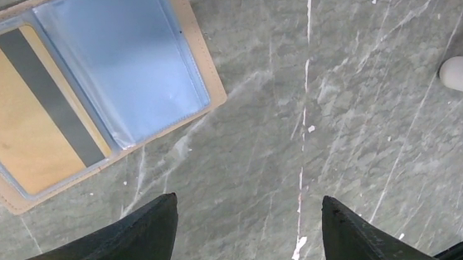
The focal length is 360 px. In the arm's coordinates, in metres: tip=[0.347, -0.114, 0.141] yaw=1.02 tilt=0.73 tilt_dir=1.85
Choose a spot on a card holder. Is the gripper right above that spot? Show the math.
Card holder: pixel (60, 85)
Where the gripper would land: (163, 129)
Error right in the picture ≈ -0.057 m
Error up in the picture ≈ 0.035 m
Picture right, in the arm's axes = (cos(yaw), sin(yaw)) = (cos(1.02), sin(1.02)) = (0.523, 0.852)
Picture up, in the arm's axes = (-sin(yaw), cos(yaw)) = (-0.852, 0.523)
Move = error right × picture right + error up × picture up = -0.057 × (0.523, 0.852) + 0.035 × (-0.852, 0.523) = (-0.060, -0.030) m
Target = tip + move = (0.347, -0.114) + (-0.060, -0.030) = (0.287, -0.144) m
Distance to move = √((-0.060)² + (-0.030)²) = 0.067 m
Lined up (within 0.02 m)? 0.067 ≥ 0.02, so no
